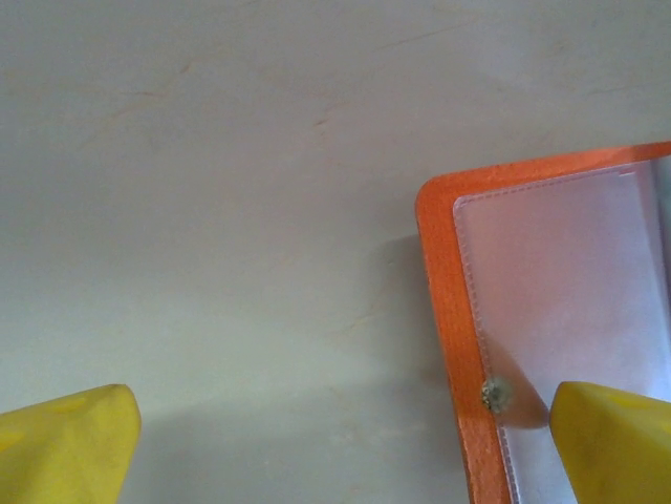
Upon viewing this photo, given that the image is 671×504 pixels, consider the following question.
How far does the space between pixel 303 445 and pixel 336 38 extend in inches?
4.77

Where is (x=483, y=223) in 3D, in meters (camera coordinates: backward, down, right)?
(-0.108, -0.007, 0.039)

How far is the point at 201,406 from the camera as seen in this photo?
126 millimetres

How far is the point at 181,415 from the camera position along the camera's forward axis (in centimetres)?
12.6

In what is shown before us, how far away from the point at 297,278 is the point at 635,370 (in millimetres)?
99

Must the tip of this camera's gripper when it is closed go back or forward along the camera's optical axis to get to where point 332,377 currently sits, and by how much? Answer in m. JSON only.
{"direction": "forward", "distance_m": 0.030}

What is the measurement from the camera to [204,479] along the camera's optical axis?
12.7cm

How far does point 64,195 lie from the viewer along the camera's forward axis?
0.12 m

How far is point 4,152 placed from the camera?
12.3 cm

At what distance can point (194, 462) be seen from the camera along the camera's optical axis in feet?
0.42

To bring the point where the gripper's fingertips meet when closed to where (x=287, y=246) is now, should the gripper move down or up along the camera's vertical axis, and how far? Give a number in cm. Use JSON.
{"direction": "up", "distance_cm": 3.6}

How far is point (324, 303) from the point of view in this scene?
0.402ft

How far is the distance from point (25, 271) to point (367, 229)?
105mm

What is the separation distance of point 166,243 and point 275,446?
2.76 inches

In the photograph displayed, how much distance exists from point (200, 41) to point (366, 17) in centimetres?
4.8

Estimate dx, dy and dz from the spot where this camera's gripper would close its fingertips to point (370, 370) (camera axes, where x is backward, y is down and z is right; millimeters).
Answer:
(-30, 1, 9)

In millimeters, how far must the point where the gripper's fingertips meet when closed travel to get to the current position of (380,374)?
32

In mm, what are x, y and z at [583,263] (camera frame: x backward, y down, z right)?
(-112, 3, 68)

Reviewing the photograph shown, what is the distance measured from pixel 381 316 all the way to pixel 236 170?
6.0cm

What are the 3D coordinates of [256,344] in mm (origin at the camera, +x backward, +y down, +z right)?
(-124, 28, -24)

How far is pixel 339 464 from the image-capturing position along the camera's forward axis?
126 mm

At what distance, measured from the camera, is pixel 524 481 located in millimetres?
114
